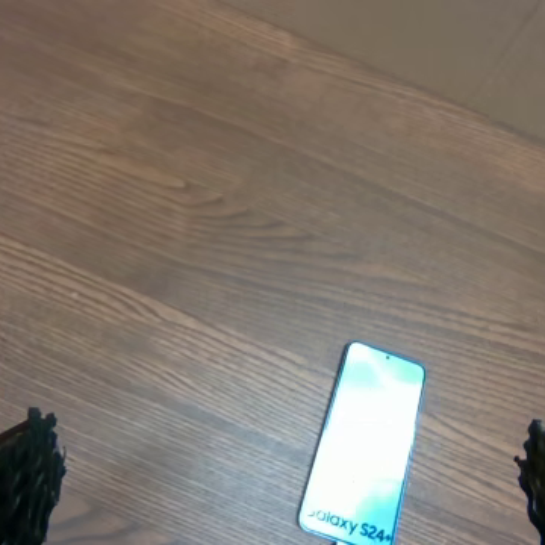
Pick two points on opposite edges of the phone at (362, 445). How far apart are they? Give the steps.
Physical span: about 7.6 cm
Edges: (322, 435), (410, 457)
Span in pixels = sqrt((410 - 322)^2 + (457 - 435)^2) = 91 px
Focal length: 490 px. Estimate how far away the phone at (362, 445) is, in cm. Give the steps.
Depth = focal length * physical span / span in pixels = 490 * 7.6 / 91 = 40.9 cm
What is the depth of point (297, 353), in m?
0.431
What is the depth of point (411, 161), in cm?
55.0
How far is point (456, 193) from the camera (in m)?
0.544
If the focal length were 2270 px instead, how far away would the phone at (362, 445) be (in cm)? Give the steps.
Depth = focal length * physical span / span in pixels = 2270 * 7.6 / 91 = 189.6 cm
